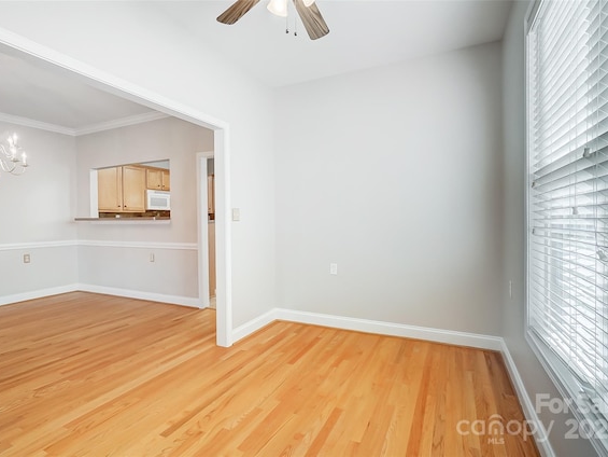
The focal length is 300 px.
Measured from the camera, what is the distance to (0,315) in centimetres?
370

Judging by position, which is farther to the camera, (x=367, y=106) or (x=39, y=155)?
(x=39, y=155)

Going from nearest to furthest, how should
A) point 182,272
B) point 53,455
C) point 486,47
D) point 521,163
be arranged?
point 53,455
point 521,163
point 486,47
point 182,272

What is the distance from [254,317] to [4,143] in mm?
4420

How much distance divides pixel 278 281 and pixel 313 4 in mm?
2633

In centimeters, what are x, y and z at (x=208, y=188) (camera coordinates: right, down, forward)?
(-143, -60, 443)

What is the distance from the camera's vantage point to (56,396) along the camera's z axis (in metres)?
1.99

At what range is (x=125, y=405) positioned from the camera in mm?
1873

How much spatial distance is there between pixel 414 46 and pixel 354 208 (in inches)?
59.9

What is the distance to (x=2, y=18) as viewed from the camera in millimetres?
1377

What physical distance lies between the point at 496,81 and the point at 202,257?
12.1 feet

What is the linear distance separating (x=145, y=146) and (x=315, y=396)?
13.3ft

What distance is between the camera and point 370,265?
302 cm

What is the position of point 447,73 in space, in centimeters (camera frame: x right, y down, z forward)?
(129, -139, 268)

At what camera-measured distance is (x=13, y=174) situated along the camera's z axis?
164 inches

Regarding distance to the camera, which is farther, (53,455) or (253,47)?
(253,47)

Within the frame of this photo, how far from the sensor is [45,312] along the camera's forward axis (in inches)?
151

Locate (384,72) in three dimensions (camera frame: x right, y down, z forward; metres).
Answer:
(0.79, -1.52, 2.91)

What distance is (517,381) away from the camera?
193 cm

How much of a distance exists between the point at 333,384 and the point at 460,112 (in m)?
2.49

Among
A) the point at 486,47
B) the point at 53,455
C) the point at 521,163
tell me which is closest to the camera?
the point at 53,455

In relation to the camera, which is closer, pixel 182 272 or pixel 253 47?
pixel 253 47

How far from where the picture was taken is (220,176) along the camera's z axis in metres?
2.74
